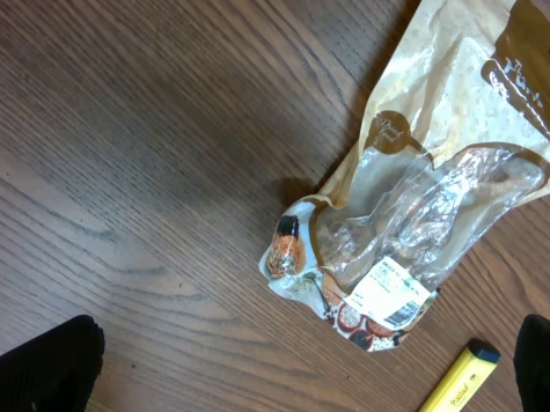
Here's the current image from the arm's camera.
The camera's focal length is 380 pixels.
Which way to the snack bag at x=491, y=124 from the tool tip, left or right? Hmm, right.
If the gripper moves 9.9 in in the direction it points, is it still short of the yellow highlighter at x=476, y=363, or not? True or false? false
fingertips to the snack bag at x=491, y=124, forward component along the approach axis only? Looks like 4.8 in.
need to line up on the yellow highlighter at x=476, y=363, how much each way 5.2 in to the right and 6.2 in down.
Up or down in the image to point at the snack bag at x=491, y=124? Up from the camera's view.
